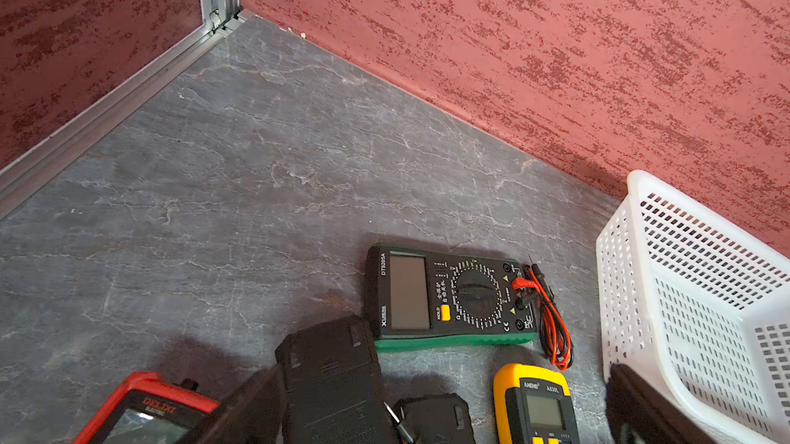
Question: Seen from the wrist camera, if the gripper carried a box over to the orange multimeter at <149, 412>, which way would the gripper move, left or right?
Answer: left

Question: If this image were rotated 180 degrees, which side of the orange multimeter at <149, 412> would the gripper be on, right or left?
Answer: left

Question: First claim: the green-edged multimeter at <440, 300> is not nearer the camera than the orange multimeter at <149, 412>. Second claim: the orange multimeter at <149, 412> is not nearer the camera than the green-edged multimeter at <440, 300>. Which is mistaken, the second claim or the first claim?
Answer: the second claim

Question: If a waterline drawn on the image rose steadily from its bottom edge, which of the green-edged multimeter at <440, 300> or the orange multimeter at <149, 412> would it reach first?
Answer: the orange multimeter

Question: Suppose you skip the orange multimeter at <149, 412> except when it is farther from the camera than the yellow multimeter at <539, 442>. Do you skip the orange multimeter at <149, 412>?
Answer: yes

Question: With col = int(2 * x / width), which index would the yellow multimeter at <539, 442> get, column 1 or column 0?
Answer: column 1

